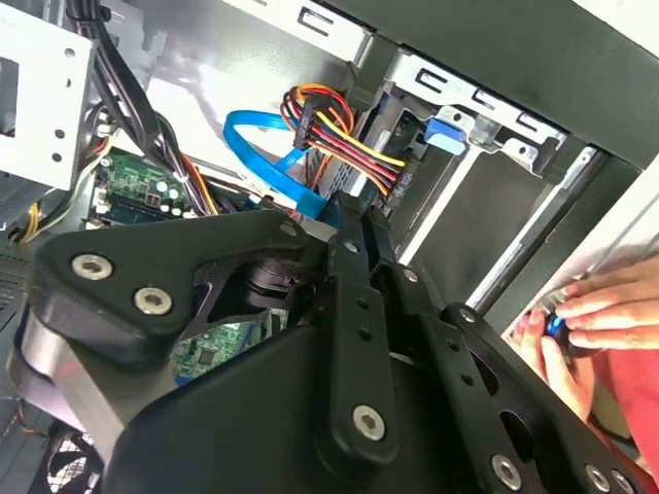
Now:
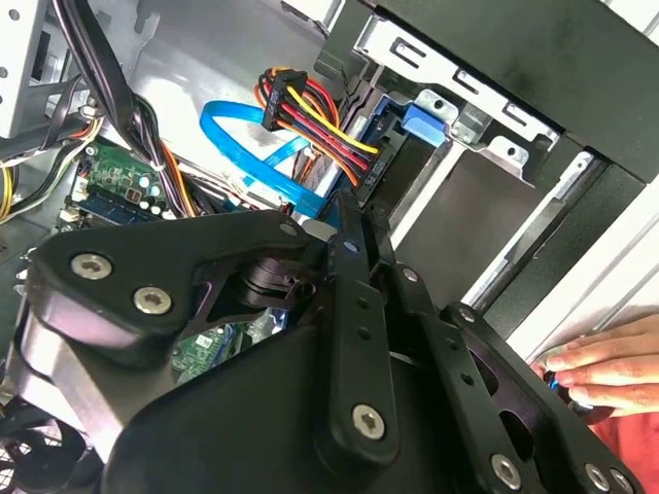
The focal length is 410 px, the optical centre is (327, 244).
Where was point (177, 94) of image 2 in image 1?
[182, 96]
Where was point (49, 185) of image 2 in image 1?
[70, 199]
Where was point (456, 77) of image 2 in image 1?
[475, 97]
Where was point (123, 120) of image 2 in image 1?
[150, 144]
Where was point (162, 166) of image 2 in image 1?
[186, 177]
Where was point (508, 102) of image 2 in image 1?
[520, 113]
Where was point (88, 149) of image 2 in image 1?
[102, 161]
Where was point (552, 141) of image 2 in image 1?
[559, 141]
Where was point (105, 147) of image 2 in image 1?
[119, 157]
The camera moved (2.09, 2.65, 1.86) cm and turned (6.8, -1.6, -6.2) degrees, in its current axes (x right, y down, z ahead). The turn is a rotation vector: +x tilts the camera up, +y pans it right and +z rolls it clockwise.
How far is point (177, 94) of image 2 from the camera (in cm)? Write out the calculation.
Same point in image 1: (182, 96)
Lens distortion: small
Corrected for the turn = (182, 96) rotated by (-6.8, 1.6, 6.2) degrees = (213, 137)
Parallax in y = 137 - 94 = 43 px
Pixels from centre = 137 - 244 = -107 px
Depth = (focal length · move down - pixels from centre · move ahead) / parallax = (410 · 2.65 - (-107) · 1.86) / 43 = (1086.5 - (-199.02)) / 43 = 1285.52 / 43 = 29.9 cm
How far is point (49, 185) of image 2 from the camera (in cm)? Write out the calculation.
Same point in image 1: (70, 199)
Lens distortion: small
Corrected for the turn = (70, 199) rotated by (-6.8, 1.6, 6.2) degrees = (92, 222)
Parallax in x = 92 - 49 = 43 px
Pixels from centre = 92 - 327 = -235 px
Depth = (focal length · move right - pixels from centre · move ahead) / parallax = (410 · 2.09 - (-235) · 1.86) / 43 = (856.9 - (-437.1)) / 43 = 1294 / 43 = 30.1 cm
